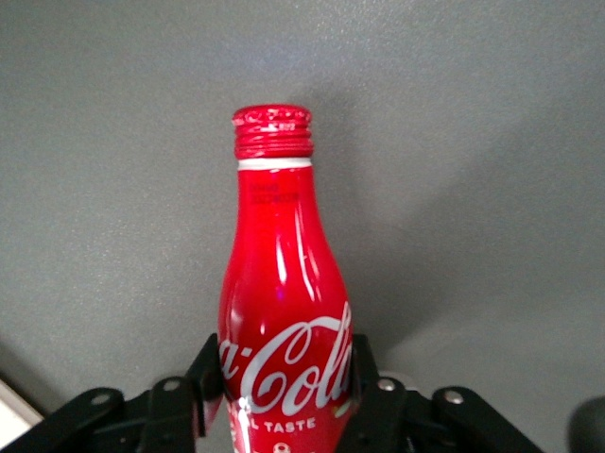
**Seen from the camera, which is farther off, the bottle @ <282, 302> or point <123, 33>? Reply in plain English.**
Depth comparison of the bottle @ <282, 302> and point <123, 33>: the farther is point <123, 33>.

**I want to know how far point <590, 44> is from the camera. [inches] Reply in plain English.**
From where the picture was taken, point <590, 44> is about 5.7 in away.

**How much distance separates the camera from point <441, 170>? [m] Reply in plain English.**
From the viewpoint of this photo, point <441, 170> is 0.155 m away.

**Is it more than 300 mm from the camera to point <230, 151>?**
No.

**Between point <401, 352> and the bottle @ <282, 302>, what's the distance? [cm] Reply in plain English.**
Straight-line distance, point <401, 352> to the bottle @ <282, 302>: 8.2 cm.

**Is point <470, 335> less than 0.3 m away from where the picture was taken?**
Yes.

